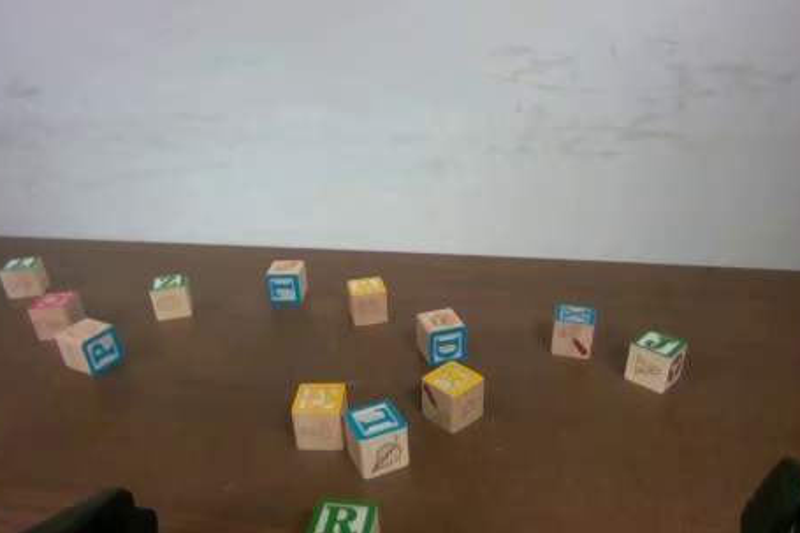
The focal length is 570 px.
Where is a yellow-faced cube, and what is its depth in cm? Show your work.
Pixel: (450, 384)
Opposite edges: (453, 363), (453, 431)
Apparent size = 431 - 363 = 68 px
Actual size ~ 4.5 cm
Distance from the camera = focal length * actual size / apparent size = 570 * 4.5 / 68 = 37.7 cm
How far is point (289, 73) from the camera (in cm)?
56.5
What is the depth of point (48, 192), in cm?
67.3
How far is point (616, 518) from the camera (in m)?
0.310
